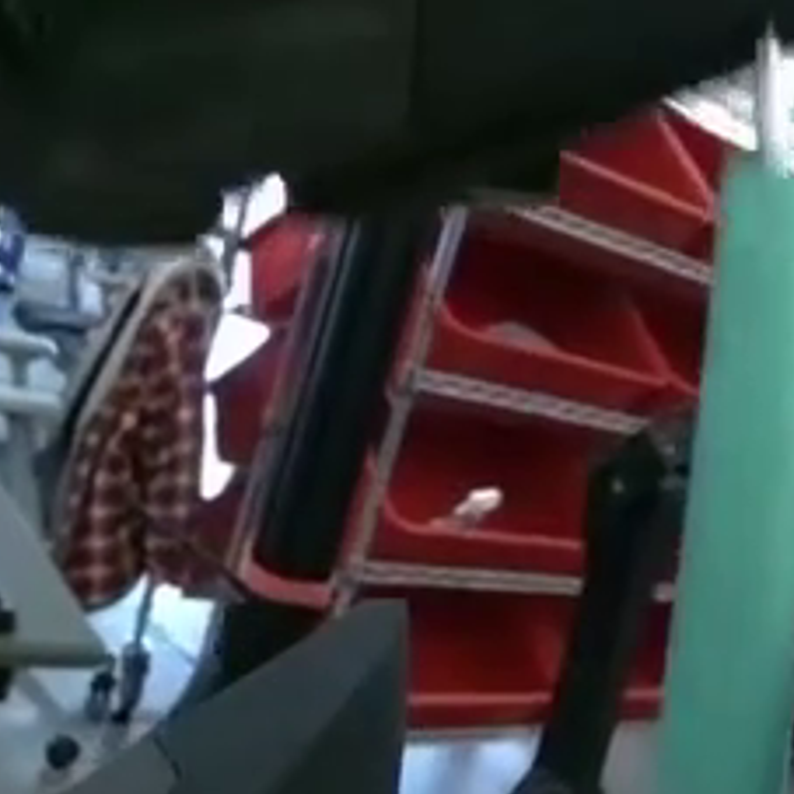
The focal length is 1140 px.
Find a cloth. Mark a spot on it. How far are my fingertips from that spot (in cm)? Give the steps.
Where the fingertips would meet: pixel (645, 653), depth ≈ 11.0 cm
Cloth: pixel (124, 536), depth ≈ 251.9 cm
Ahead = object depth - fingertip depth = 251.9 - 11.0 = 240.9 cm
Right of the fingertips ≈ -93.7 cm
Down from the fingertips ≈ 16.4 cm
Total distance = sqrt(ahead^2 + right^2 + down^2) = sqrt(240.9^2 + (-93.7)^2 + 16.4^2) = 259.0 cm
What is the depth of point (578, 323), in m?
2.69
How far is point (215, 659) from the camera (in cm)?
60.8
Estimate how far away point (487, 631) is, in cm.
252.8
